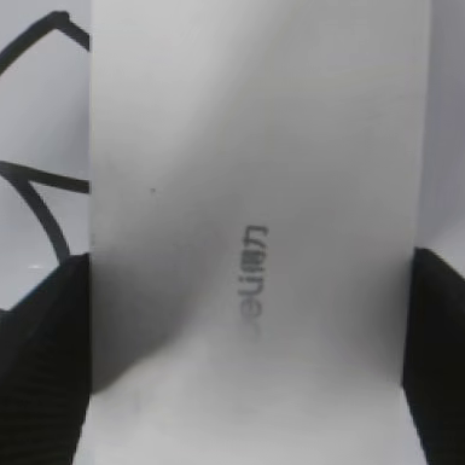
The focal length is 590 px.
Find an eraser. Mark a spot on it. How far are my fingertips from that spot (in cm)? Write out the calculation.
Where the fingertips would meet: pixel (247, 290), depth ≈ 12.1 cm
Eraser: pixel (257, 175), depth ≈ 10.7 cm
Ahead = object depth - fingertip depth = 10.7 - 12.1 = -1.4 cm
Right of the fingertips ≈ 0.2 cm
Down from the fingertips ≈ -2.4 cm
Distance = √(ahead² + right² + down²) = √((-1.4)² + 0.2² + (-2.4)²) = 2.8 cm
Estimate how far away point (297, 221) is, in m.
0.108
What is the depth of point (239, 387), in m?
0.113
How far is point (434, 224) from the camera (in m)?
0.155
